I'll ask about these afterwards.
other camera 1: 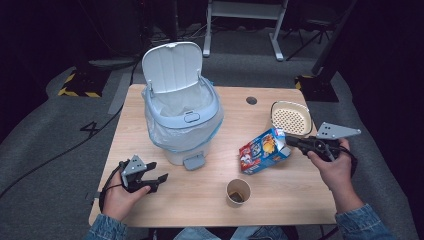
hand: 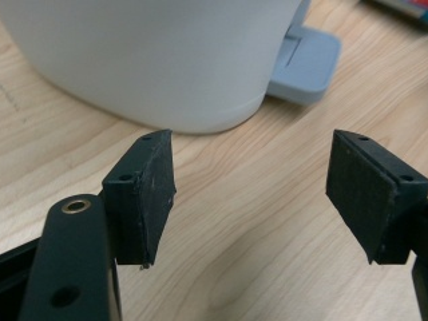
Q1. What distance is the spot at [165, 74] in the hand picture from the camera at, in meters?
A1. 0.141 metres

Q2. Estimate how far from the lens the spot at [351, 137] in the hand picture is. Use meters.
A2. 0.087 metres

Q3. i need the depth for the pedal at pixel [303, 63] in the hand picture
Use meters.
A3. 0.178 metres

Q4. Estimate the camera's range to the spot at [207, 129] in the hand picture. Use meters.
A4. 0.170 metres

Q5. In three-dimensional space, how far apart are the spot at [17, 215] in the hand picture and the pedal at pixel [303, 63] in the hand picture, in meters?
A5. 0.175 metres

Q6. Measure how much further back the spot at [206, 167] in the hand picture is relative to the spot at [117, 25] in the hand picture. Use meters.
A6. 0.037 metres

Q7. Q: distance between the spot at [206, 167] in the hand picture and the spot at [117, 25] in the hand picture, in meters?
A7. 0.082 metres

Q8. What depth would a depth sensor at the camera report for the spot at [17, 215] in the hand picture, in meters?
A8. 0.142 metres

